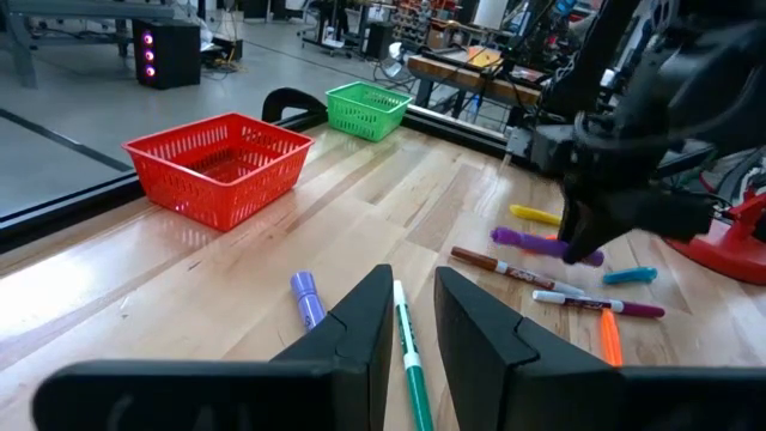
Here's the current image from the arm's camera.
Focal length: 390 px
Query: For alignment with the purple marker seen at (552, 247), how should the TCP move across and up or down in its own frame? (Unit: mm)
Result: The gripper should go 162 millimeters to the right and 109 millimeters down.
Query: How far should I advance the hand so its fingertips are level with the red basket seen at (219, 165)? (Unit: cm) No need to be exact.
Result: Looks like 34 centimeters.
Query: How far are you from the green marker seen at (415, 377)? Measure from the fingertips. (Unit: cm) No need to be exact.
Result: It measures 16 centimeters.
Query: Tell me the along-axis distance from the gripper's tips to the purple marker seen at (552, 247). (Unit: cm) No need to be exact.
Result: 27 centimeters in the pointing direction.
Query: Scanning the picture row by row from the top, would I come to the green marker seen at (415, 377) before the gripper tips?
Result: No.
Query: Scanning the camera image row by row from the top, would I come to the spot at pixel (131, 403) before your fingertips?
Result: No.
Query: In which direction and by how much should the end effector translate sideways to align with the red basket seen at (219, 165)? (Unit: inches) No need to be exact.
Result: About 8 inches to the left.
